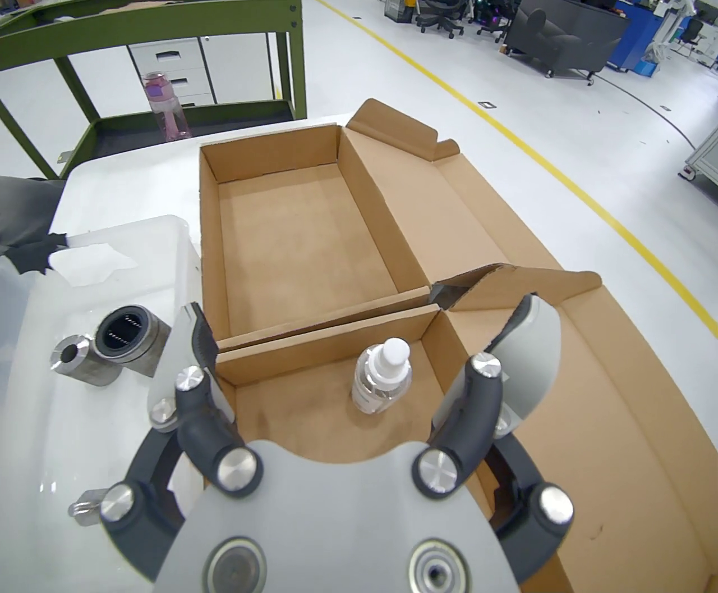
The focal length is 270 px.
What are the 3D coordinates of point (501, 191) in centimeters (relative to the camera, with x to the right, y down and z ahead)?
(82.1, -52.9, 145.6)

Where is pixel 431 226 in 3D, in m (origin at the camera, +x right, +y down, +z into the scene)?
(0.099, -0.078, 0.342)

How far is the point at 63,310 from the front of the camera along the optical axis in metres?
0.31

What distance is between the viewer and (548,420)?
222 millimetres

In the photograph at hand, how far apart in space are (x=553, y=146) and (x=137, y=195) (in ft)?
7.83

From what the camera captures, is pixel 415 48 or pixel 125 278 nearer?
pixel 125 278

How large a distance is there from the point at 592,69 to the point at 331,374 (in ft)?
14.65

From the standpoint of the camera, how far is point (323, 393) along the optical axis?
273 mm

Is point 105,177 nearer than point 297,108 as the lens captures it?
Yes

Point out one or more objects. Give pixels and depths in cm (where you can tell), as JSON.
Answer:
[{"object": "small clear bottle", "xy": [381, 377]}, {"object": "metal cylinder", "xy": [76, 359], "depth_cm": 23.3}, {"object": "black-cored bearing", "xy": [126, 333], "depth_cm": 25.1}, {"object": "pink bottle", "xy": [162, 105], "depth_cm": 66.2}, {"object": "clear tray", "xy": [113, 246]}]

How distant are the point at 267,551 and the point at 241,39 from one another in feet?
6.94

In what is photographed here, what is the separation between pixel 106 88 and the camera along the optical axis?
6.632 feet

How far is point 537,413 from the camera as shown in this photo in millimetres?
222

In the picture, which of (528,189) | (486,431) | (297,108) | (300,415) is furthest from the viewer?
(528,189)

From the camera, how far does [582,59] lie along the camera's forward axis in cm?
259.2

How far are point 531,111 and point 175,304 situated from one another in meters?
2.86

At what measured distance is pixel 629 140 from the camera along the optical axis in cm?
202.6

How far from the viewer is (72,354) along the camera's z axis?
24.3 centimetres
